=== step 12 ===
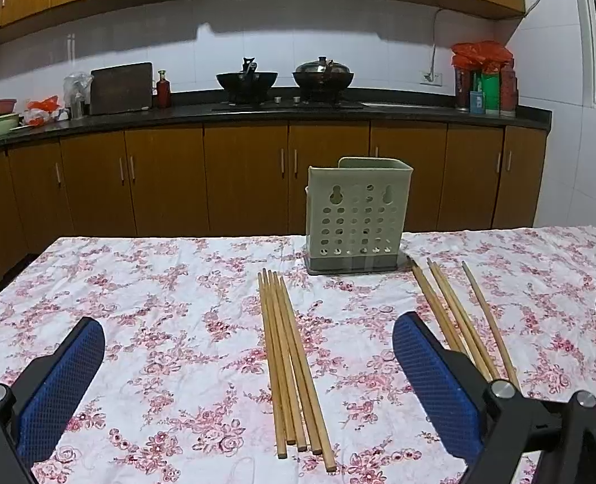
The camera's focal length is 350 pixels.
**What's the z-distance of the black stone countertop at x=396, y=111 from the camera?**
Its depth is about 1.54 m.

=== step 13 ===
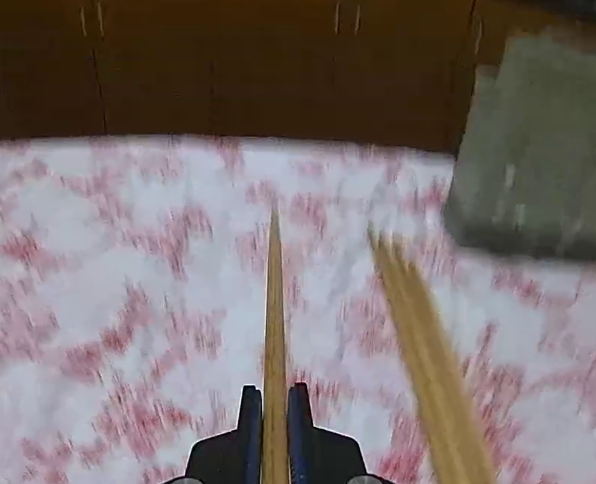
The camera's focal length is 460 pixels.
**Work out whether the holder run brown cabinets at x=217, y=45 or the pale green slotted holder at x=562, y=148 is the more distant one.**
The holder run brown cabinets is more distant.

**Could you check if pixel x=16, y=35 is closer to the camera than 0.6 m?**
No

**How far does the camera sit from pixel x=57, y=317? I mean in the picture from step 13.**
0.22 m or so.

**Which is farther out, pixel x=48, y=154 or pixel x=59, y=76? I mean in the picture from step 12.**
My answer is pixel x=59, y=76.

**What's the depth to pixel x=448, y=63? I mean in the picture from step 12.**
That's 1.95 m.

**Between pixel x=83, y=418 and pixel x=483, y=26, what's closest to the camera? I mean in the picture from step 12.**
Pixel x=83, y=418, by the look of it.

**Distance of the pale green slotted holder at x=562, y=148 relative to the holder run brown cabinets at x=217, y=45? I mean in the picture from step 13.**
Just about 1.24 m.

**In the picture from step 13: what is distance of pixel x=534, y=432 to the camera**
The depth is 0.19 m.

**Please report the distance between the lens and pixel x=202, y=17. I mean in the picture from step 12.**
About 1.70 m from the camera.

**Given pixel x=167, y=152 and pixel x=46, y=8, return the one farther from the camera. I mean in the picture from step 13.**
Pixel x=46, y=8 is the more distant one.

